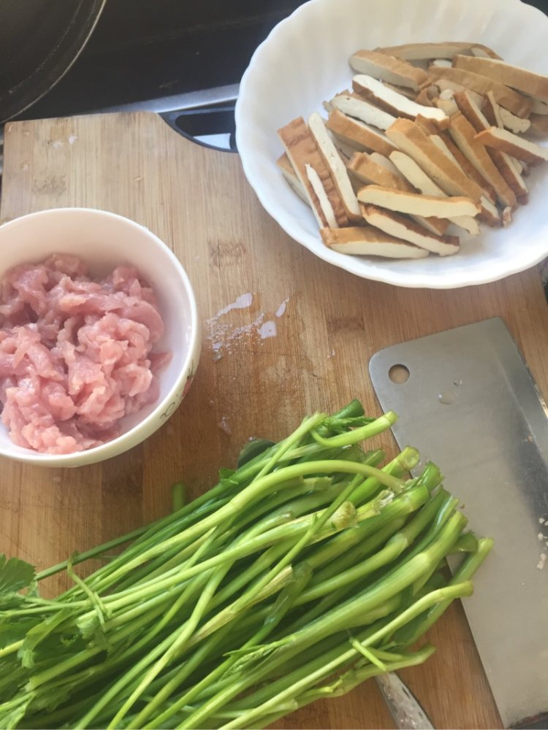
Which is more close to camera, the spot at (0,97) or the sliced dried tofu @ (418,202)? sliced dried tofu @ (418,202)
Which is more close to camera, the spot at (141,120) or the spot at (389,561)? spot at (389,561)
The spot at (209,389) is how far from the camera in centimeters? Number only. 57.4
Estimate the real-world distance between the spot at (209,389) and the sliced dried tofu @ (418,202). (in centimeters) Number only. 15.9
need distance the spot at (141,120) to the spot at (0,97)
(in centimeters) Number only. 10.3
